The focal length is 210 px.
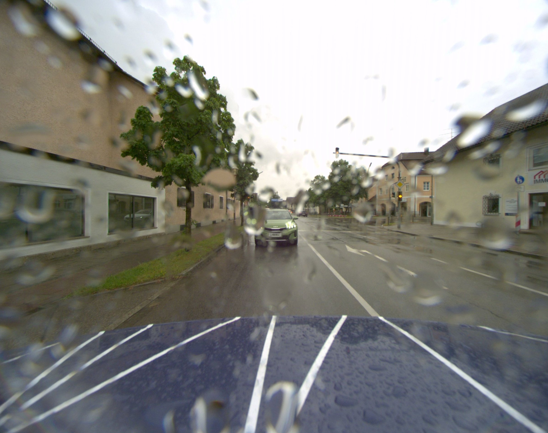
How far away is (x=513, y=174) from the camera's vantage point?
42.5 ft

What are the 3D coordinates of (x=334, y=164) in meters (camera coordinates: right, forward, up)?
(14.04, 47.60, 12.04)

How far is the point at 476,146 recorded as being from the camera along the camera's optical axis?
14.5 meters

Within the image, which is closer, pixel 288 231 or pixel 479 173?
pixel 288 231

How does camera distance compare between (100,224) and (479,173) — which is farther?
(479,173)

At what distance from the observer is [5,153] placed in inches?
193

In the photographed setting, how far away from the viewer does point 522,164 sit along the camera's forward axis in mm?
12420

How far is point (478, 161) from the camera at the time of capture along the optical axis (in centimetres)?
1524

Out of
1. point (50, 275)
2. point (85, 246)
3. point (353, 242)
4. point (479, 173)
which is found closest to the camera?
point (50, 275)

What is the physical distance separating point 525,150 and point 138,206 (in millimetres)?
22650

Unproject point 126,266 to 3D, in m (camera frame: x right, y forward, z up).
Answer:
(-4.20, 5.96, -1.43)

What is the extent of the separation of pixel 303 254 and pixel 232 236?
5440 millimetres

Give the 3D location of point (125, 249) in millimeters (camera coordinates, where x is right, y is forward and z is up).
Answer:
(-5863, 8255, -1277)

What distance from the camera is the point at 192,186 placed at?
587 cm

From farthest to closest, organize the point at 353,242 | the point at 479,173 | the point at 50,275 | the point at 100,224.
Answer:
the point at 479,173
the point at 353,242
the point at 100,224
the point at 50,275

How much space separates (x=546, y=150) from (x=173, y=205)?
71.4 ft

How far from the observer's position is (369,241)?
1068 centimetres

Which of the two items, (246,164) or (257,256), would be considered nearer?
(257,256)

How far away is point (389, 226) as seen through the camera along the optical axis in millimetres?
20028

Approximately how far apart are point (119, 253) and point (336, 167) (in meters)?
46.5

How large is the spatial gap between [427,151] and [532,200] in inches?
1418

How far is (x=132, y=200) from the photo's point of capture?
30.2 feet

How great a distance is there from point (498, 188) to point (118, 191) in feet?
72.4
